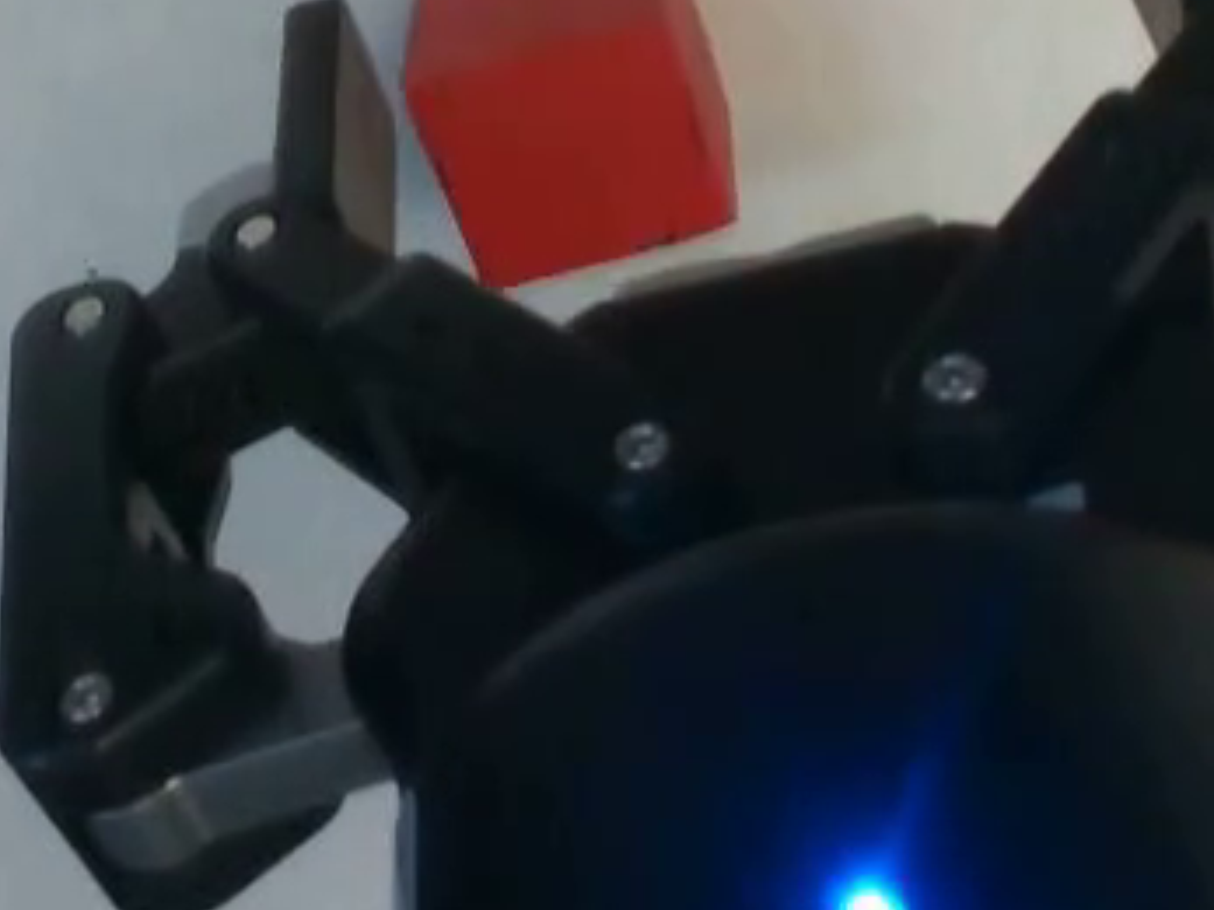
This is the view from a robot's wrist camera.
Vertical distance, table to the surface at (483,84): 5 cm
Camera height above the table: 38 cm
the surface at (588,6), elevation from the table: 4 cm
